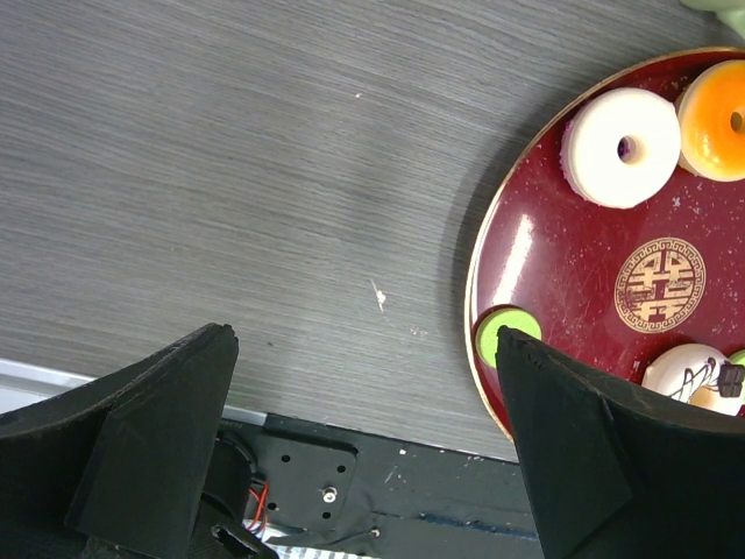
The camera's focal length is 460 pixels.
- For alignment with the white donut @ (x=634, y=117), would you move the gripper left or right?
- right
